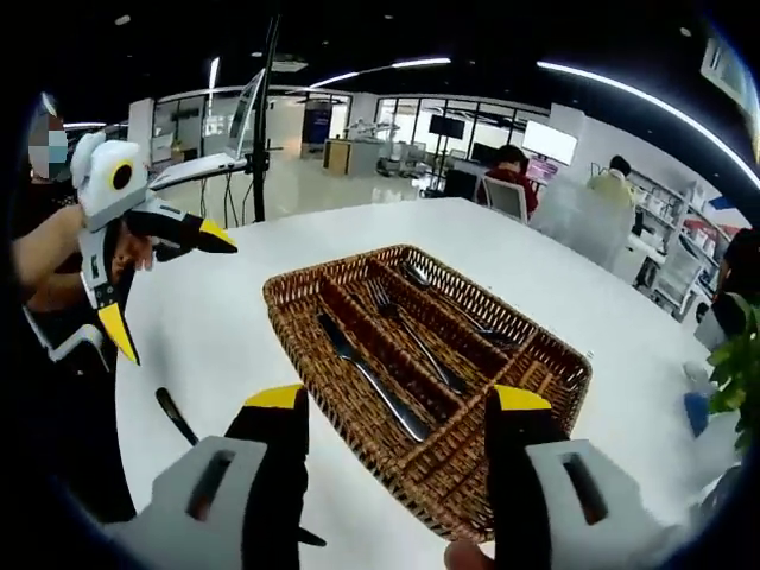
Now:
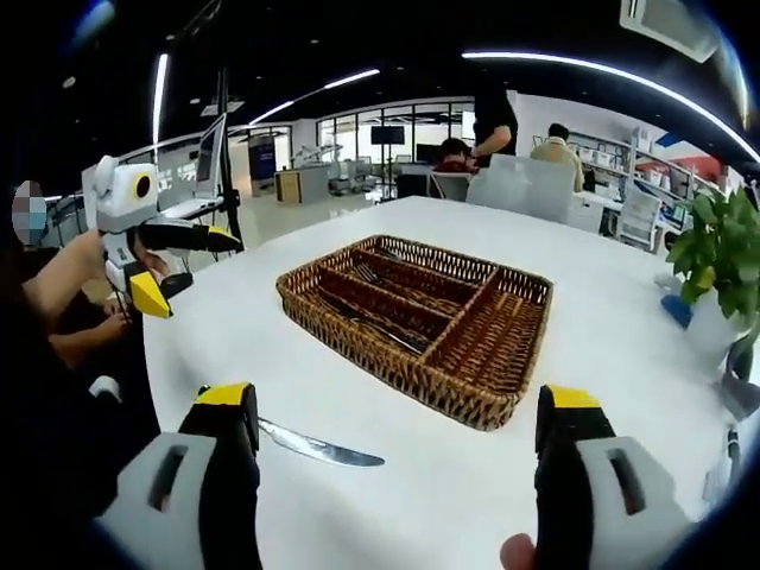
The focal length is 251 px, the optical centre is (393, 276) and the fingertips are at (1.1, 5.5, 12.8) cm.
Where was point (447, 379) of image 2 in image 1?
[424, 498]
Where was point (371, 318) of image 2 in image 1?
[365, 361]
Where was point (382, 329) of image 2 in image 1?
[374, 382]
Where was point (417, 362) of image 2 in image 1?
[394, 467]
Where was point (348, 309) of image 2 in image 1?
[342, 340]
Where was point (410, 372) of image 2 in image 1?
[384, 467]
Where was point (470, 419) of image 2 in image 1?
[439, 531]
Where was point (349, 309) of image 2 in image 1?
[343, 341]
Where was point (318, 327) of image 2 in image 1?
[297, 361]
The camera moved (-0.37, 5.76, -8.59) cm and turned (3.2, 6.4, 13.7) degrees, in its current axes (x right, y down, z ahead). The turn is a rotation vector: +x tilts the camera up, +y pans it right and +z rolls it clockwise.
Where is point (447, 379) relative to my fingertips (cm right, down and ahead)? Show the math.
In image 1: (424, 498)
Lens distortion: too large to triangulate
Estimated depth ≈ 19.4 cm
Right of the camera ≈ 4.5 cm
Down from the camera ≈ 8.6 cm
Offset = (right, down, depth) - fingertips = (4.5, 8.6, 19.4) - (1.1, 5.5, 12.8) = (3.4, 3.1, 6.6) cm
Would the fingertips close on that exact spot? no
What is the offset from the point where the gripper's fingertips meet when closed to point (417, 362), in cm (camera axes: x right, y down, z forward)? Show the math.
In image 1: (394, 467)
Lens distortion: too large to triangulate
Estimated depth ≈ 21.1 cm
Right of the camera ≈ 2.1 cm
Down from the camera ≈ 7.6 cm
Offset = (right, down, depth) - fingertips = (2.1, 7.6, 21.1) - (1.1, 5.5, 12.8) = (1.0, 2.1, 8.3) cm
Would the fingertips close on that exact spot? no
